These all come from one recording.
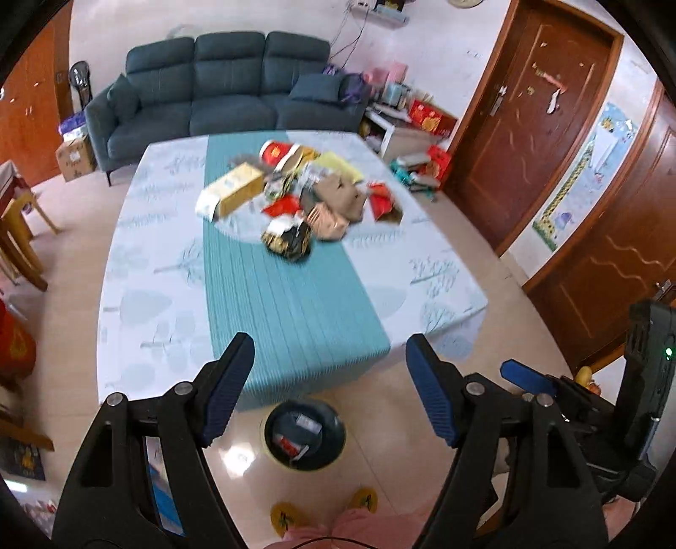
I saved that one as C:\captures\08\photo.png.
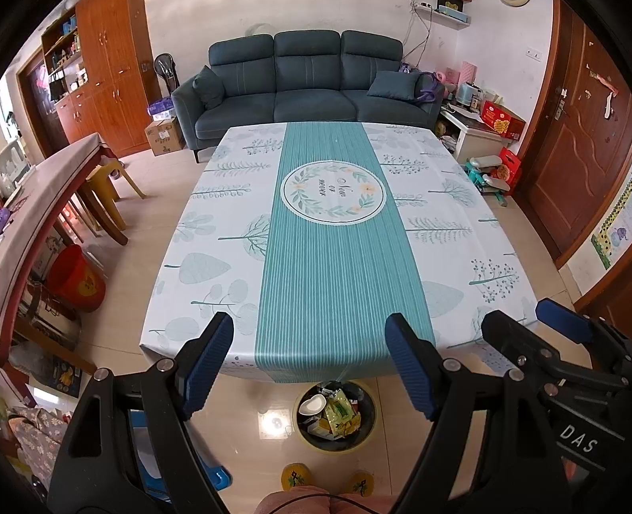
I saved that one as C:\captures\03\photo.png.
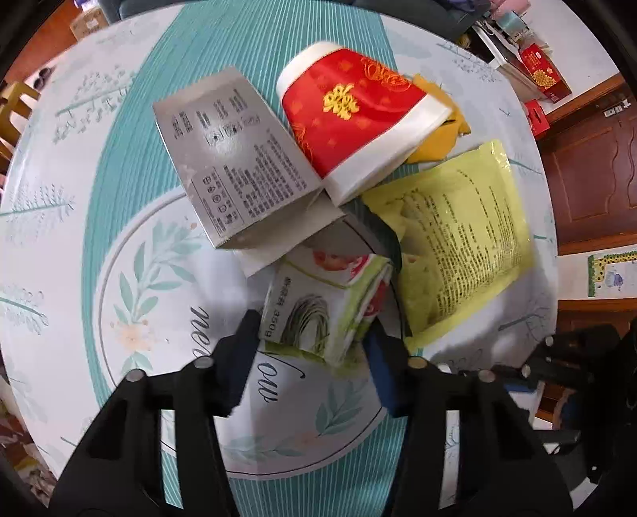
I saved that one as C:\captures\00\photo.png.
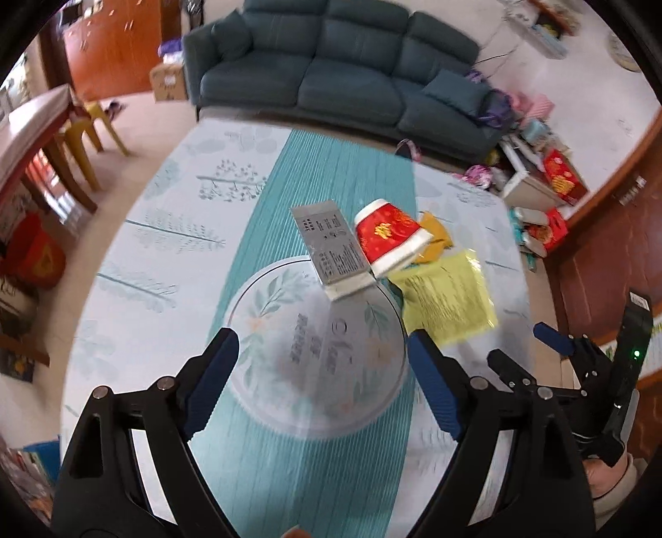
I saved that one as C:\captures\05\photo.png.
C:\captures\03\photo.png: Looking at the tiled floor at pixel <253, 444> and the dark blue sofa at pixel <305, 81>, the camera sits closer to the tiled floor.
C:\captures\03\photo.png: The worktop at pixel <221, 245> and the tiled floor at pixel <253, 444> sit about 0.8m from each other.
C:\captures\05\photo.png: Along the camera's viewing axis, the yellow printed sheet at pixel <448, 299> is 0.3m out.
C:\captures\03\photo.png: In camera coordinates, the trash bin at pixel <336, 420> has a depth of 0.6m.
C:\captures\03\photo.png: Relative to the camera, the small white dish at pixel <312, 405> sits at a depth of 0.6m.
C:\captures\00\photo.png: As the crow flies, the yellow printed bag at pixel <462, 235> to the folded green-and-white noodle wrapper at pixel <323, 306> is 0.1m.
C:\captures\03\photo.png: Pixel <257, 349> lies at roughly 0.3m from the camera.
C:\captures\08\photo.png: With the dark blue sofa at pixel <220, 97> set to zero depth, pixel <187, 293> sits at -1.4m.
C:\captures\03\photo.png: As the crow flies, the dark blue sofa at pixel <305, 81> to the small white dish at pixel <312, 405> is 2.4m.
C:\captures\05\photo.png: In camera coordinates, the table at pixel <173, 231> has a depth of 0.3m.
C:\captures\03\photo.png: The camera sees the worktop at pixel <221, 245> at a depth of 0.4m.
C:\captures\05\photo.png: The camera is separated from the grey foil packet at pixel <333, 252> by 0.3m.
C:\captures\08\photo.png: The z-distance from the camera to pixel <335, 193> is 0.5m.
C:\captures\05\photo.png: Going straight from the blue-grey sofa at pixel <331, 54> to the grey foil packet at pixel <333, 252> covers 1.9m.
